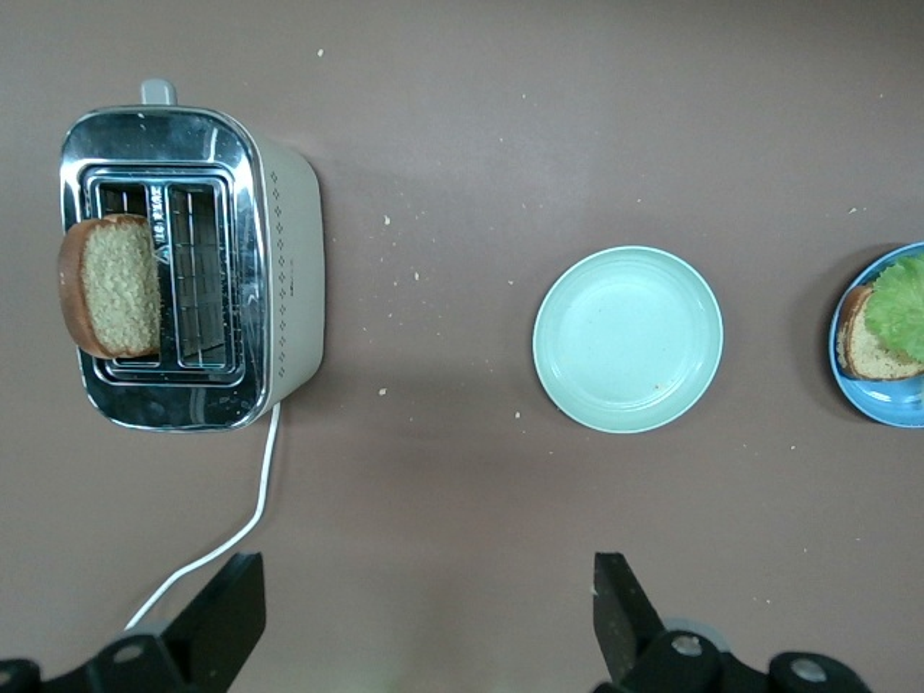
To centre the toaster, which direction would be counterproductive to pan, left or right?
right
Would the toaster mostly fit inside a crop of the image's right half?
no
